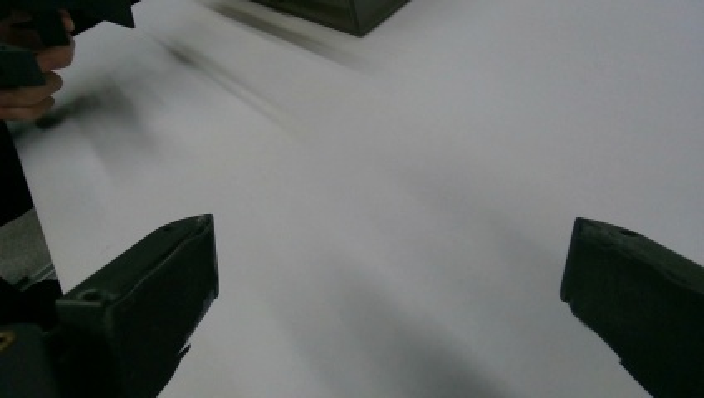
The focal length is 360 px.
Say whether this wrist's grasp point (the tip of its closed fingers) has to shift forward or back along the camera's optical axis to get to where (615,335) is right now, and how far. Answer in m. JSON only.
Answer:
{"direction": "back", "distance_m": 0.039}

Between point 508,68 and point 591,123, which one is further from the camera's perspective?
point 508,68

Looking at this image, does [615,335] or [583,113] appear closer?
[615,335]

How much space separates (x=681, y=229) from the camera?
0.146 metres

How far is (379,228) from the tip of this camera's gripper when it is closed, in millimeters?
72

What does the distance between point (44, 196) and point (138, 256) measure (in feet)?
0.950

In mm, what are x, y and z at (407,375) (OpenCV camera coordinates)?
(22, 70, 142)

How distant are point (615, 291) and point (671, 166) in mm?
132

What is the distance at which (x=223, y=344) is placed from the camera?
0.170 m

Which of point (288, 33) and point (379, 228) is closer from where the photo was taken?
point (379, 228)

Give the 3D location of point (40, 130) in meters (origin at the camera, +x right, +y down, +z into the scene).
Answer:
(-0.297, -0.066, 0.342)

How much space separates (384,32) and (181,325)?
0.902ft

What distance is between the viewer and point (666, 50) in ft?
0.660

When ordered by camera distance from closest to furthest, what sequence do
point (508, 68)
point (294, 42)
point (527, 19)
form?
point (508, 68) → point (527, 19) → point (294, 42)

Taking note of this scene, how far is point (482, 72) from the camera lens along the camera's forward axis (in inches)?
9.06

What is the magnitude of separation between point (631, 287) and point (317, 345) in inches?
4.80

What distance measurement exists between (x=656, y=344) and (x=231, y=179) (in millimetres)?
218

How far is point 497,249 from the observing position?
0.530 ft

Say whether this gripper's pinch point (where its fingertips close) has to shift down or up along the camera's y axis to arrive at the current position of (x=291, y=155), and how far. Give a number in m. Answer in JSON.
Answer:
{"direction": "up", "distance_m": 0.035}

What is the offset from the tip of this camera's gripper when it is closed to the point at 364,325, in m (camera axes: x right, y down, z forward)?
(-0.003, 0.049, 0.045)

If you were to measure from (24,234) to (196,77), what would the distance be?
1.293 m

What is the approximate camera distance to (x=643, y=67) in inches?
7.82

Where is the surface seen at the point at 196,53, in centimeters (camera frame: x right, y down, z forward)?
(-15.2, -14.3, 35.3)

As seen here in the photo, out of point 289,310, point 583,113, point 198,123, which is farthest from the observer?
point 198,123

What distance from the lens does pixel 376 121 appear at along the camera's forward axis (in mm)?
230

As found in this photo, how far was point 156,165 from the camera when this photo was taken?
10.41 inches

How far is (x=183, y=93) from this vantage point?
0.315m
